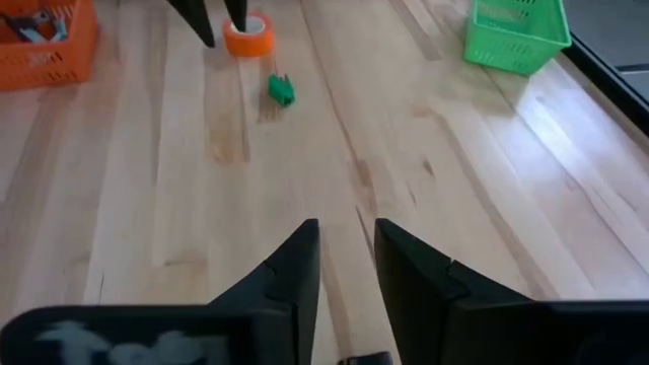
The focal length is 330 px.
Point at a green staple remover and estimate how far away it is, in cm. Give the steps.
Position in the image: (281, 90)
Edge pixels: (281, 77), (281, 105)
Size in the image = 105 - 77 = 28 px
True size ≈ 3.2 cm
Depth = focal length * true size / size in the image = 330 * 3.2 / 28 = 37.7 cm
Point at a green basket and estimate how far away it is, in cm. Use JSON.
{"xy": [512, 37], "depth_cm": 38.6}
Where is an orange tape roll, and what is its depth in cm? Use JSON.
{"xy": [248, 38], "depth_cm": 39.5}
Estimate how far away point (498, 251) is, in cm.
28.4
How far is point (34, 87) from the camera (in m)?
0.354
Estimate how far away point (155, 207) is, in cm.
28.6
